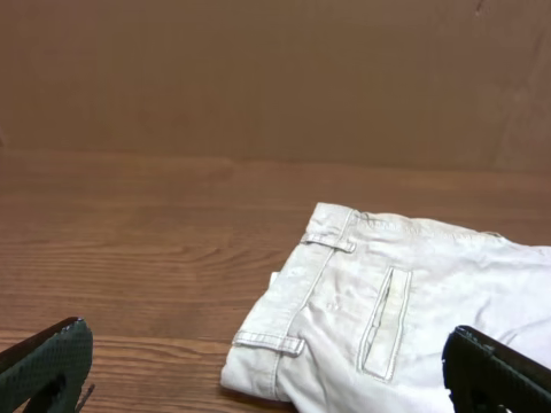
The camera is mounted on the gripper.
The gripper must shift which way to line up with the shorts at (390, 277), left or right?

Hmm, right.

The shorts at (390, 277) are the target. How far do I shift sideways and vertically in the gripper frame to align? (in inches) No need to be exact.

Go 4 inches to the right and 5 inches down.

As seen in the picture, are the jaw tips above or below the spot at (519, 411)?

The jaw tips appear above the spot at (519, 411) in the picture.

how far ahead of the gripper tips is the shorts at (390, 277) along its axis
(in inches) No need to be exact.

8 inches or so.

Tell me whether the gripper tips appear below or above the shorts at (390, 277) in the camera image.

The gripper tips appear below the shorts at (390, 277) in the camera image.

